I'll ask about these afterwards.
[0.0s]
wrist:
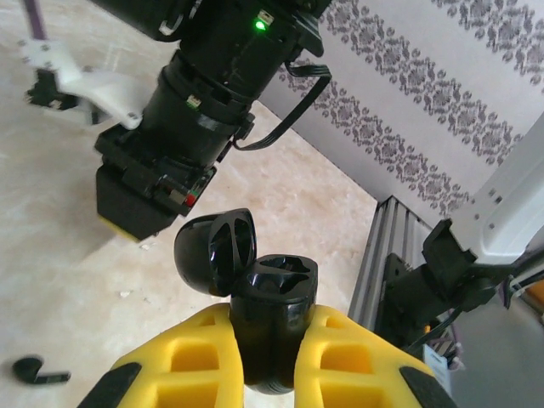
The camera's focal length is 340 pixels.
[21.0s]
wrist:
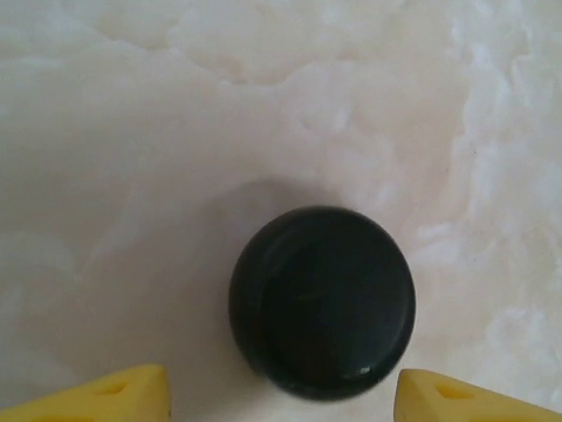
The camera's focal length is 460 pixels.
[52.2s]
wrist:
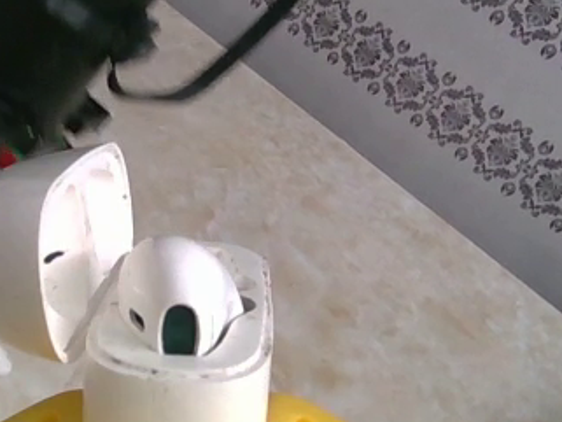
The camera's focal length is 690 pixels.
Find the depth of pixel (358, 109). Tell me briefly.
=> Approximately 81.8 centimetres.
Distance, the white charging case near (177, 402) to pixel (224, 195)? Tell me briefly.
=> Close to 47.1 centimetres.
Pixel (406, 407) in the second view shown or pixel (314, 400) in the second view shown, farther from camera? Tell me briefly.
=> Pixel (314, 400) in the second view shown, I'd say.
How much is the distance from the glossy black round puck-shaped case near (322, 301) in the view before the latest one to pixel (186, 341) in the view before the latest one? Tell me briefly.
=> roughly 3.6 centimetres
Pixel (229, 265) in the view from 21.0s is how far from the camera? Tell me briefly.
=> Estimated at 12.2 centimetres.
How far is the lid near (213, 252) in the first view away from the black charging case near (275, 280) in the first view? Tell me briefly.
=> Straight line: 1.9 centimetres.
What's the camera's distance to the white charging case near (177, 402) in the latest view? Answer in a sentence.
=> It's roughly 6.7 centimetres from the lens.
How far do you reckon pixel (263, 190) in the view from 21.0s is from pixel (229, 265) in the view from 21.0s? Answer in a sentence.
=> My estimate is 2.3 centimetres.
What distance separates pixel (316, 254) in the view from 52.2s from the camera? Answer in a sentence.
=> Its depth is about 54.1 centimetres.
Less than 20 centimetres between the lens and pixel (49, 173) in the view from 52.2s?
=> Yes
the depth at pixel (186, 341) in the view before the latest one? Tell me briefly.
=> Close to 11.6 centimetres.
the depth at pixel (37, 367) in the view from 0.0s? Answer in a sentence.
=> The depth is 20.2 centimetres.
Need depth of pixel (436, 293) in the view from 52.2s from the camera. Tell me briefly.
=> 60.0 centimetres, roughly.
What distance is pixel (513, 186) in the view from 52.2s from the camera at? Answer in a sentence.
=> I'd say 76.9 centimetres.
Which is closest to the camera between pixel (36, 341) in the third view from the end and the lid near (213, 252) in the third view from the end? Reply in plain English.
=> The lid near (213, 252) in the third view from the end, by the look of it.
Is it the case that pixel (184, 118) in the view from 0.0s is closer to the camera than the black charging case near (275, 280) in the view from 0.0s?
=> No
